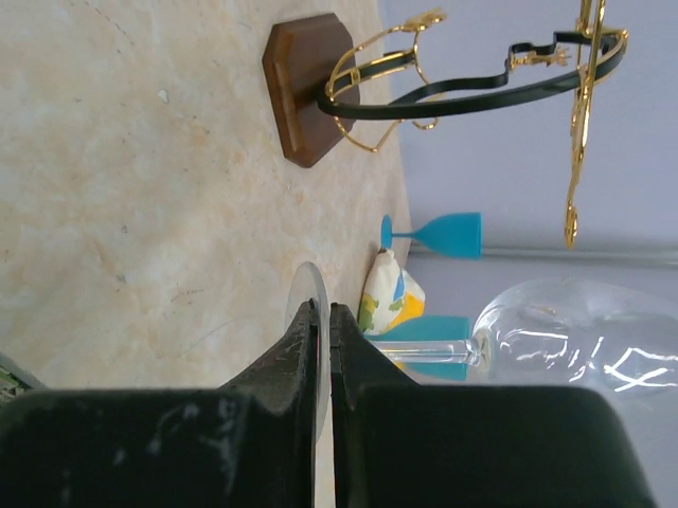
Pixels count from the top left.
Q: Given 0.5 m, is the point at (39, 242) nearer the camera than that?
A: Yes
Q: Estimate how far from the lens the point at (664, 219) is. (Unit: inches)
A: Approx. 31.6 in
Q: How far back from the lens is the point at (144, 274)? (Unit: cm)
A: Approx. 25.3 cm
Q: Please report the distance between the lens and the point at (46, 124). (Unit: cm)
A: Approx. 19.5 cm
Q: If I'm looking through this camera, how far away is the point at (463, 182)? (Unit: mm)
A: Approx. 884 mm
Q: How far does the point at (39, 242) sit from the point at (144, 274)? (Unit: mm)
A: Approx. 65 mm
